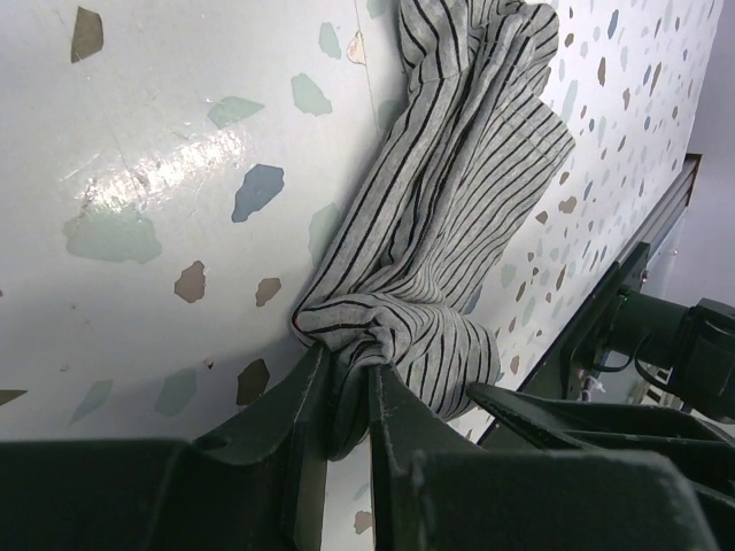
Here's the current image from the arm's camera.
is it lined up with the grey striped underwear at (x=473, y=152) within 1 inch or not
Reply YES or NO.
NO
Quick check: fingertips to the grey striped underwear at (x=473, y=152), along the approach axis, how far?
2.0 inches
